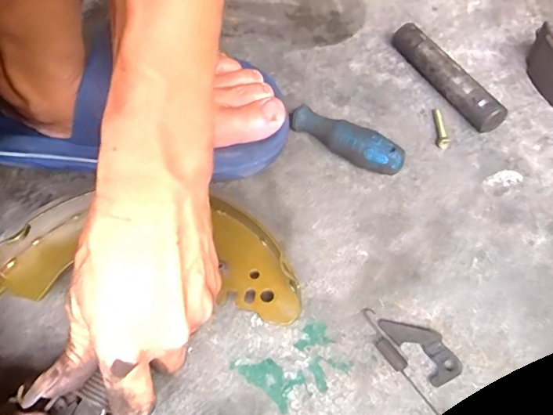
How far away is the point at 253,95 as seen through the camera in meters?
0.373

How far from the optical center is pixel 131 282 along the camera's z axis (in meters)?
0.236

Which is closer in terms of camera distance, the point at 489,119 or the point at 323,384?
the point at 323,384

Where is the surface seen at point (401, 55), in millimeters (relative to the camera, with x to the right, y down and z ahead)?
(116, -141, 431)

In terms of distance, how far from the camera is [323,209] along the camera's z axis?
1.170ft

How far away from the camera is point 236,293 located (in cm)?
30.3

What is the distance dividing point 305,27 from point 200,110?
266 mm

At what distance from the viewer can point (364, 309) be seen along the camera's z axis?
0.311m

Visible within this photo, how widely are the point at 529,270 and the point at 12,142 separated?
1.337 feet

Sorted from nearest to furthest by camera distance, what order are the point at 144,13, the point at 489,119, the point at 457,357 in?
the point at 144,13 < the point at 457,357 < the point at 489,119

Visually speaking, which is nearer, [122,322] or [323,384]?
[122,322]

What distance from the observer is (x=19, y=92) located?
31.8 centimetres

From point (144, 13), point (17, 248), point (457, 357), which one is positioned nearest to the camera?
point (144, 13)

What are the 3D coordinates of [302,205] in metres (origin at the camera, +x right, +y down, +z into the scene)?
(0.020, -0.002, 0.361)

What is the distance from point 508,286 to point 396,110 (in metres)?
0.171

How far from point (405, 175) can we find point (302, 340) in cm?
15.1

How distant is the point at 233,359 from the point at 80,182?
19.8 centimetres

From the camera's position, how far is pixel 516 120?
0.384 metres

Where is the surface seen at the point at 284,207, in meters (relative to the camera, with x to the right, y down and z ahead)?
(0.006, 0.000, 0.360)

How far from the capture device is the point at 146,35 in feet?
0.741

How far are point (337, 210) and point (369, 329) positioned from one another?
93 millimetres

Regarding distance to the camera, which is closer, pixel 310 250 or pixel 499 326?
pixel 499 326

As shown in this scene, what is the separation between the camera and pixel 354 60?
1.435 ft
